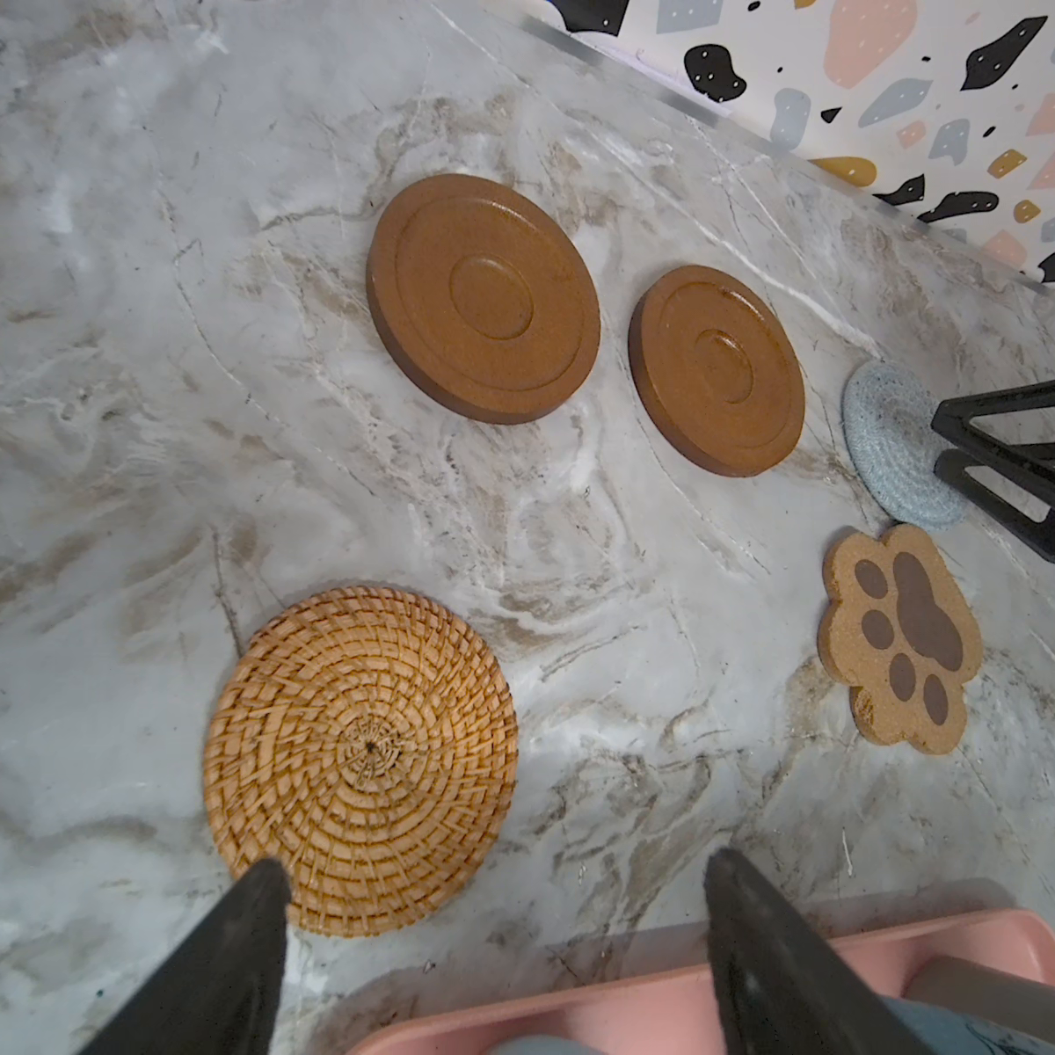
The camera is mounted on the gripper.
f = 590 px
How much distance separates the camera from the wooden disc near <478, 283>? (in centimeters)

26.2

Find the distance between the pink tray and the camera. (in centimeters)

21.9

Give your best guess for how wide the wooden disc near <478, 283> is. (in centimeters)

10.7

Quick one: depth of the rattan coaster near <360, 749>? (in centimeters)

20.1

